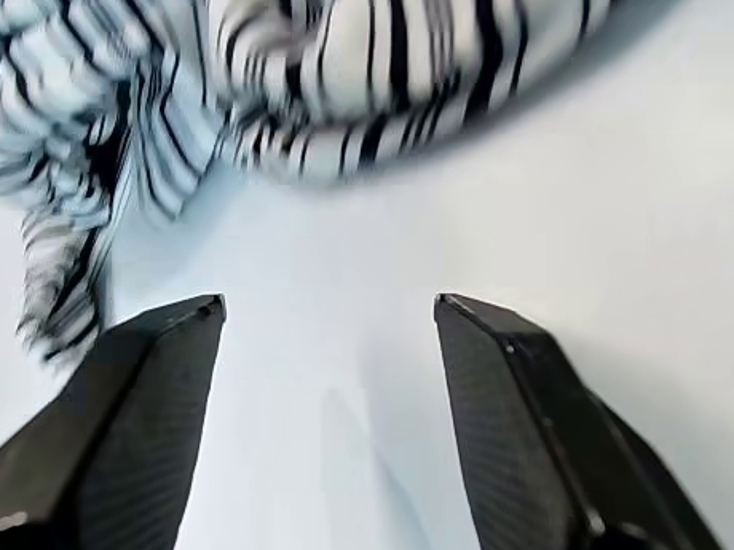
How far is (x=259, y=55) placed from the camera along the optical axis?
5.56 inches

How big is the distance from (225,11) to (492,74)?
0.282 feet

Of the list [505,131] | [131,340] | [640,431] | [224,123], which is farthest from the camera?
[224,123]

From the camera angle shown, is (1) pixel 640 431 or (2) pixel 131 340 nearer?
(2) pixel 131 340

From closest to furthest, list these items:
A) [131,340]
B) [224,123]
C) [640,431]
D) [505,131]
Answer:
1. [131,340]
2. [640,431]
3. [505,131]
4. [224,123]

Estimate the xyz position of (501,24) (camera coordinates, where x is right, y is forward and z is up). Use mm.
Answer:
(30, 110, 55)

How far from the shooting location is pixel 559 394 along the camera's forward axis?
0.206 feet

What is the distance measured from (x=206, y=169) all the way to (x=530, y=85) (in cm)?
12.7

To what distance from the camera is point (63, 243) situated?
21.6 centimetres

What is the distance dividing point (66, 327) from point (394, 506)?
0.164 meters

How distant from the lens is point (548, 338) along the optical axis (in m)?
0.072

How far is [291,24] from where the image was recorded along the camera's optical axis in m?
0.148

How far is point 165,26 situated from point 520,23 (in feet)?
0.398

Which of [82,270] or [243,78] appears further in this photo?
[82,270]

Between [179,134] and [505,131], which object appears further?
[179,134]

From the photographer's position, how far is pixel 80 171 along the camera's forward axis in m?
0.207

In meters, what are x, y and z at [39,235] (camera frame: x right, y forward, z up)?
(-0.157, 0.226, 0.019)

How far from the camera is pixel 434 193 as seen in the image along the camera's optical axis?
0.128 meters

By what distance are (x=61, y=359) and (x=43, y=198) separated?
7.3cm

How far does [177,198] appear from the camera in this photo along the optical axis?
189mm

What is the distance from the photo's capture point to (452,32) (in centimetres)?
11.4

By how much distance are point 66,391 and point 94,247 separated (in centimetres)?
18.8

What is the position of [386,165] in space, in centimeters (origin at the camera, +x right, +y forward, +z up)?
(0.6, 13.9, 3.1)
